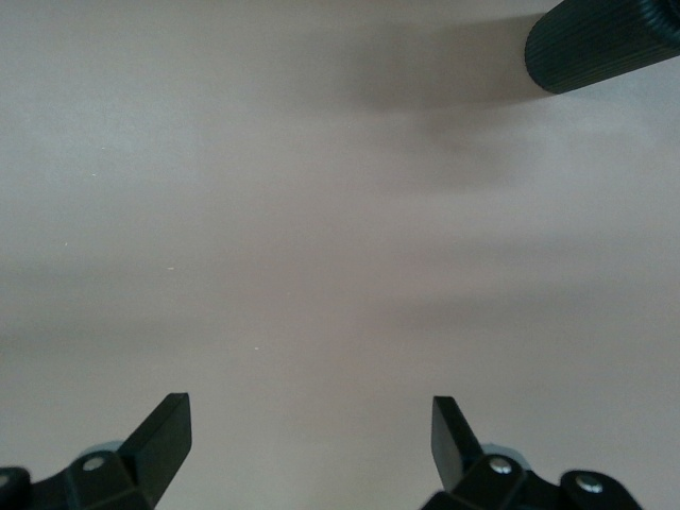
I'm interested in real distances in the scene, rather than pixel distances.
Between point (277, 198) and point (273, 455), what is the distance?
0.37 m

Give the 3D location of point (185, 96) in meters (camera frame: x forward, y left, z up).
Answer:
(0.484, 0.186, 0.190)

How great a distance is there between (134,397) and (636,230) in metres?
0.72

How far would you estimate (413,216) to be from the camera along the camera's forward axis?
20.78 inches

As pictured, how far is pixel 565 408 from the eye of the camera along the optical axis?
598 mm

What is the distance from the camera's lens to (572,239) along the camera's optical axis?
54.6cm

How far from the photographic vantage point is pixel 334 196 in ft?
1.70

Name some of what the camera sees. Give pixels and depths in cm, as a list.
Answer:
- dark ribbed cylinder (606,41): 37.0 cm

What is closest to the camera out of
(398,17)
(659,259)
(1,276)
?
(398,17)

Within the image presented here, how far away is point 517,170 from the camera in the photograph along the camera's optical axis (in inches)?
20.59

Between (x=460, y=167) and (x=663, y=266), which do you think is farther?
(x=663, y=266)

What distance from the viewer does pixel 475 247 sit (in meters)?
0.54

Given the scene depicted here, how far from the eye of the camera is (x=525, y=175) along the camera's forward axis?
52.5 cm

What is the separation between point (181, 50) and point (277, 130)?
5.55 inches

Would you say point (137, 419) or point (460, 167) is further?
point (137, 419)

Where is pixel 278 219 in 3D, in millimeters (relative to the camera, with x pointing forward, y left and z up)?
(519, 80, 47)

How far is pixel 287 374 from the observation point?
56.3cm

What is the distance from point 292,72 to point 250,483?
565mm
